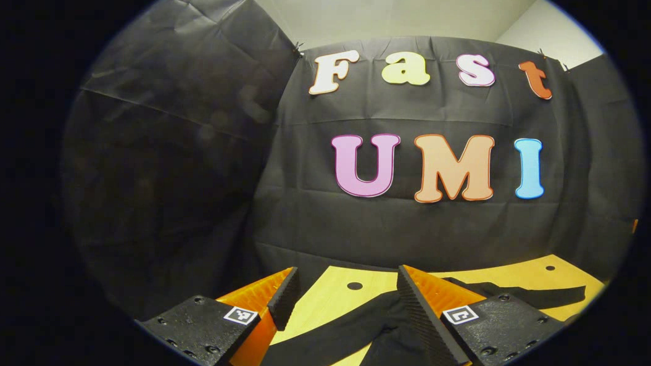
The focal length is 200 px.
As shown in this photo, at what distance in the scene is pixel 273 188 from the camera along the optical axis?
91.8 centimetres

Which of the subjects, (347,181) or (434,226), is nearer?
(434,226)

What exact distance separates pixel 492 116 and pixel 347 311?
911 mm

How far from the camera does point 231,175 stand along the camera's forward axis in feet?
2.317

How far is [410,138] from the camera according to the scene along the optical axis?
0.695 meters

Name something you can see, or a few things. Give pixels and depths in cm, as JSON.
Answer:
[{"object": "wooden table", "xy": [326, 302], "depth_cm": 44.8}]

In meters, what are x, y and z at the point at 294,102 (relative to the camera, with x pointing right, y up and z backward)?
(-0.179, 0.489, -0.974)

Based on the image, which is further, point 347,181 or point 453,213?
point 347,181

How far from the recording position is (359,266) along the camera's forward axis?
29.59 inches

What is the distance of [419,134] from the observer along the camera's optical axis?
0.678 meters

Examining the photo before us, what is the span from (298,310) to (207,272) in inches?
14.53

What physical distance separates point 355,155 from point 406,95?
14.72 inches

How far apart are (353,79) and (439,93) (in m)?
0.423

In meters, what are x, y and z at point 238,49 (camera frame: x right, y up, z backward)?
(-0.387, 0.606, -0.564)

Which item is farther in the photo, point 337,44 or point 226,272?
point 337,44

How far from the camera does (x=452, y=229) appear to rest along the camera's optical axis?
0.603 metres

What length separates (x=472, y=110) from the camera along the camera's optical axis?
56.3 cm

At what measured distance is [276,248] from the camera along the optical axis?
903 mm
